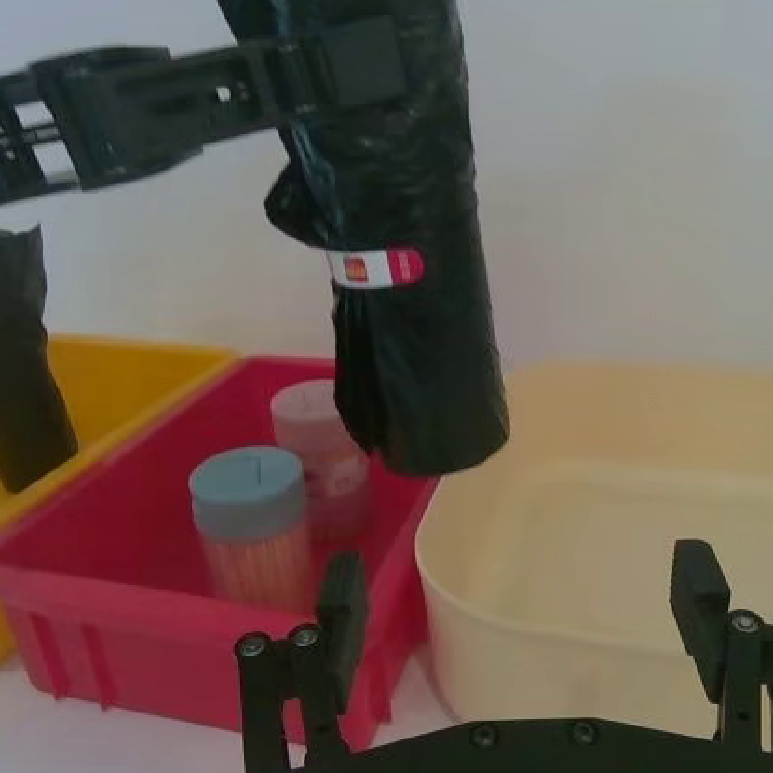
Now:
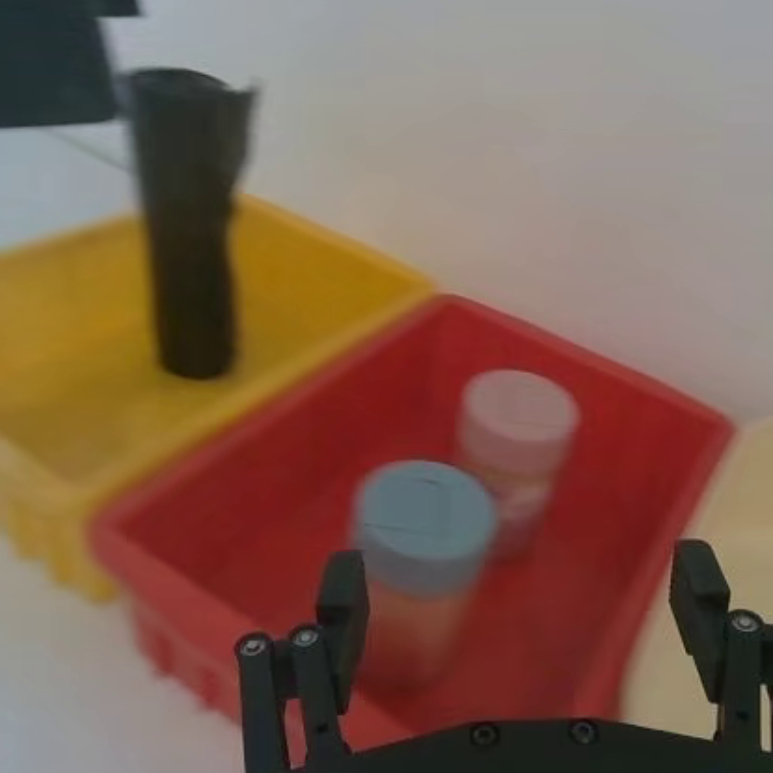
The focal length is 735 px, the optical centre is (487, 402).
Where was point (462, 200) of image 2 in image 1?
[303, 289]
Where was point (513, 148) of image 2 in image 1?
hidden
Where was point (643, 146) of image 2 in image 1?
hidden
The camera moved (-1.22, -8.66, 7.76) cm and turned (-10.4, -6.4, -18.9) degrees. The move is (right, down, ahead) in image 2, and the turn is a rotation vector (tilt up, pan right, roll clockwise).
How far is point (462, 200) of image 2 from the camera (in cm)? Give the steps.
In image 1: (303, 289)
Lens distortion: small
Without the rotation = (303, 289) rotated by (10.4, 6.4, 18.9) degrees = (450, 110)
Disparity in y = 110 - 200 = -90 px
Pixels from centre = 110 - 402 = -292 px
Depth = (focal length · move down - pixels from centre · move ahead) / disparity = (735 · (-8.66) - (-292) · 7.76) / (-90) = (-6365.1 - (-2265.92)) / (-90) = -4099.18 / (-90) = 45.5 cm
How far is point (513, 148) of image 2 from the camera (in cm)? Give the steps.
In image 1: hidden, so can't triangulate
Depth by eye ≈ 42.8 cm
